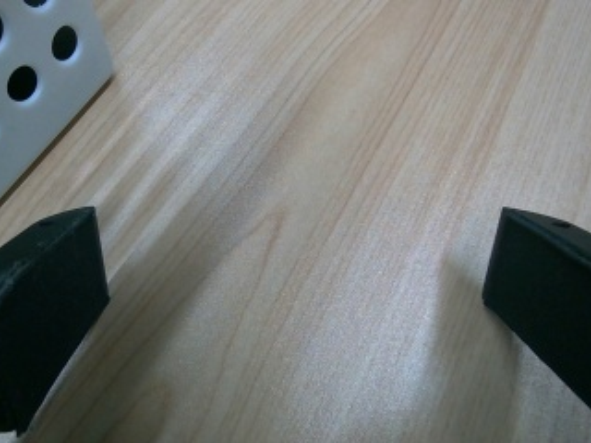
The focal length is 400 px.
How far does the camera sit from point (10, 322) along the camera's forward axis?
54 millimetres

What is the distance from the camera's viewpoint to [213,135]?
0.114 meters

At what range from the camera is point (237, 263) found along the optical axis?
99mm

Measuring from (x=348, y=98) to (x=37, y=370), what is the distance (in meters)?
0.104

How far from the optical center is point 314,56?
129 millimetres

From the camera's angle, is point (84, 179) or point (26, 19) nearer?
point (26, 19)

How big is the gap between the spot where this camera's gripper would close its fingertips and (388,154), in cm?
3.7

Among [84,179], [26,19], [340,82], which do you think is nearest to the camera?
[26,19]

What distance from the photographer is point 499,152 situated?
0.119 metres

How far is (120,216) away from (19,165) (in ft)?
0.099

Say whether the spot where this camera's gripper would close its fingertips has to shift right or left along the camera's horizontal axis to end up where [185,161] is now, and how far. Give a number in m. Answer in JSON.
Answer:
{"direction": "left", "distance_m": 0.031}

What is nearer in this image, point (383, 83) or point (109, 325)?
point (109, 325)

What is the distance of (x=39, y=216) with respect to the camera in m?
0.099

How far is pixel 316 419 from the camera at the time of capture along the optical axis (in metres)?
0.086

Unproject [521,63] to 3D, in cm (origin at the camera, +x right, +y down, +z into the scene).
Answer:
(7.2, -5.1, 13.5)

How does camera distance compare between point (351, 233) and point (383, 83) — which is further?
point (383, 83)

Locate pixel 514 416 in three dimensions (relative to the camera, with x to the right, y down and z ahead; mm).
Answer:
(47, 42, 91)

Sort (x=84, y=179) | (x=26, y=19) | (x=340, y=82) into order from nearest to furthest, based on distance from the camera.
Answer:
(x=26, y=19), (x=84, y=179), (x=340, y=82)

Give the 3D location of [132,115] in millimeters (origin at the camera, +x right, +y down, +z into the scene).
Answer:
(-48, -31, 114)

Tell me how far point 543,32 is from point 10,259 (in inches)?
6.58

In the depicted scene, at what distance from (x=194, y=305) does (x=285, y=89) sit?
0.070 meters

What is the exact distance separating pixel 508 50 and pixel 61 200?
0.476 ft

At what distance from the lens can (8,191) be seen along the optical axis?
0.101 m

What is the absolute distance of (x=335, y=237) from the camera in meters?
0.104

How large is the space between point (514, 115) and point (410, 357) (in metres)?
0.080

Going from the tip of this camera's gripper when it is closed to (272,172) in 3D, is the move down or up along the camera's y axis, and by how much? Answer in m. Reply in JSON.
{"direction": "up", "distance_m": 0.020}

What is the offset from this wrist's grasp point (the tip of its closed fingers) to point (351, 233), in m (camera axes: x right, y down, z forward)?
(0.014, -0.003, -0.008)
